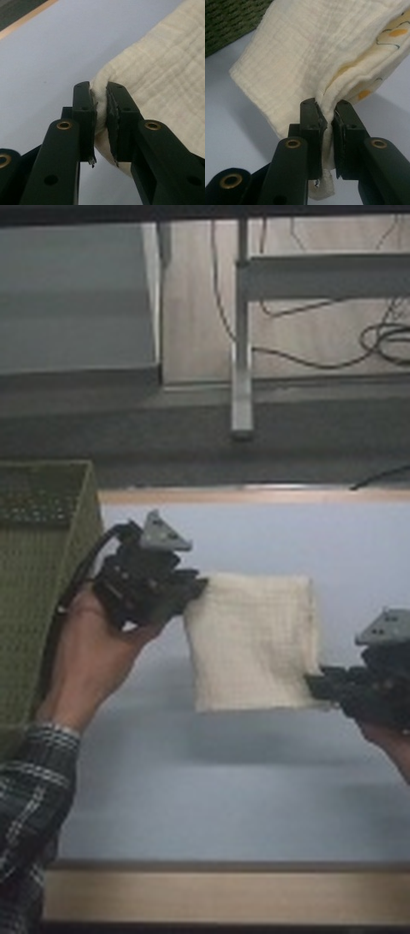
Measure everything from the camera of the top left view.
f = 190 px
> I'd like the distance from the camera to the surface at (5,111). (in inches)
9.5 inches
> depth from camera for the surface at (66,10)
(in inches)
13.4 inches
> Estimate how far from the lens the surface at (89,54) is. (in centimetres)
29.0 centimetres
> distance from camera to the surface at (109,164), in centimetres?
21.4 centimetres
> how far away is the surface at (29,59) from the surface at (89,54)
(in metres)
0.095 metres
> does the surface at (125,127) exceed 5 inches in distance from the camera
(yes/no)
no
